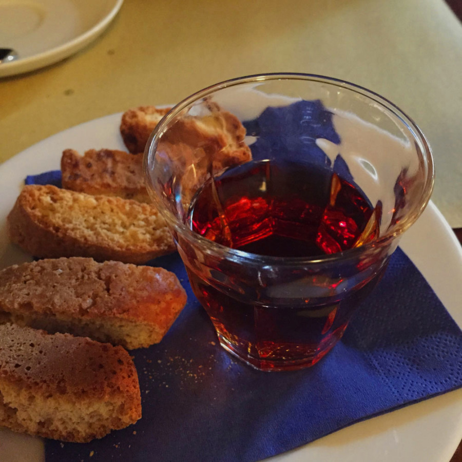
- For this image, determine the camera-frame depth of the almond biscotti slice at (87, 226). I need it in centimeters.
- 23.9 cm
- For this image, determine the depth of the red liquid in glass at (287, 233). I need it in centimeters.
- 22.0 cm
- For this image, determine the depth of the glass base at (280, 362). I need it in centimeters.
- 21.7 cm
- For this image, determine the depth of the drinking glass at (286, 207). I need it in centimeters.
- 22.6 cm
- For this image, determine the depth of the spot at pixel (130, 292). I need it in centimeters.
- 21.4 cm
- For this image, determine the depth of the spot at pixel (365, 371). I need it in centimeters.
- 20.9 cm
